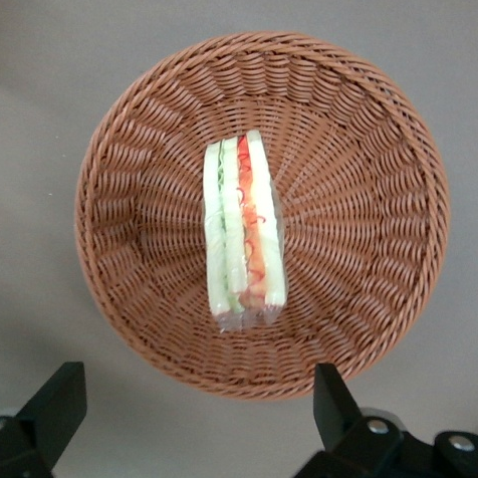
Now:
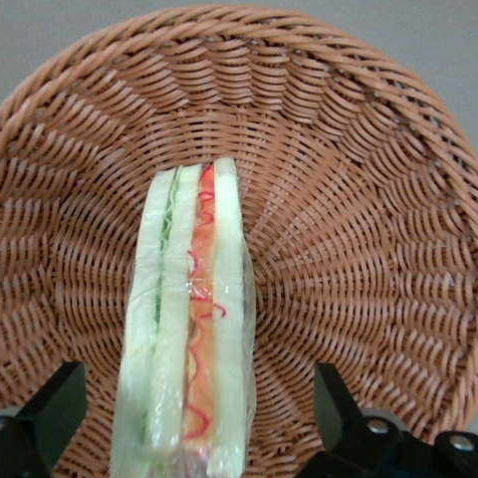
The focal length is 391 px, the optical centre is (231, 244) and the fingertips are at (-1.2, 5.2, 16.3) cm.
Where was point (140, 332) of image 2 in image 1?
[215, 235]
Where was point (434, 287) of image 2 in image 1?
[403, 205]
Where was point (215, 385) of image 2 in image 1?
[264, 257]
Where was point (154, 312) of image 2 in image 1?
[221, 224]
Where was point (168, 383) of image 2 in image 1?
[237, 257]
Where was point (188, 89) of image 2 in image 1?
[223, 88]
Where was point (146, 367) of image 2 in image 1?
[222, 253]
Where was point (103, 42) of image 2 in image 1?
[172, 63]
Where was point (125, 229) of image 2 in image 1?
[187, 187]
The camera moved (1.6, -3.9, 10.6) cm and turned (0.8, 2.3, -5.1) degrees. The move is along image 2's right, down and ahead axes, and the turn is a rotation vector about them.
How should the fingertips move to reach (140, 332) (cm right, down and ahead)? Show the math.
In image 1: (215, 235)
Lens distortion: small
Corrected for the turn = (215, 235) rotated by (-0.8, -2.3, 5.1) degrees = (200, 238)
Disparity in y = 238 - 332 = -94 px
Pixels from centre = 238 - 244 = -6 px
Depth = (focal length × move down - pixels from centre × move ahead) / disparity = (391 × (-3.9) - (-6) × 10.6) / (-94) = (-1524.9 - (-63.6)) / (-94) = -1461.3 / (-94) = 15.5 cm
Right of the camera = (x - centre x) × depth / focal length = (140 - 231) × 15.5 / 391 = -3.6 cm
Down from the camera = (y - centre y) × depth / focal length = (332 - 244) × 15.5 / 391 = 3.5 cm
From the fingertips = (right, down, depth) - fingertips = (-3.6, 3.5, 15.5) - (-1.2, 5.2, 16.3) = (-2.4, -1.7, -0.8) cm
Would the fingertips close on that exact spot? no
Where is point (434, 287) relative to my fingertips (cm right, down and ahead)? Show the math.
In image 1: (403, 205)
Lens distortion: small
Corrected for the turn = (403, 205) rotated by (-0.8, -2.3, 5.1) degrees = (387, 226)
Disparity in y = 226 - 287 = -61 px
Pixels from centre = 226 - 244 = -18 px
Depth = (focal length × move down - pixels from centre × move ahead) / disparity = (391 × (-3.9) - (-18) × 10.6) / (-61) = (-1524.9 - (-190.8)) / (-61) = -1334.1 / (-61) = 21.9 cm
Right of the camera = (x - centre x) × depth / focal length = (434 - 231) × 21.9 / 391 = 11.4 cm
Down from the camera = (y - centre y) × depth / focal length = (287 - 244) × 21.9 / 391 = 2.4 cm
From the fingertips = (right, down, depth) - fingertips = (11.4, 2.4, 21.9) - (-1.2, 5.2, 16.3) = (12.6, -2.8, 5.6) cm
Would the fingertips close on that exact spot? no
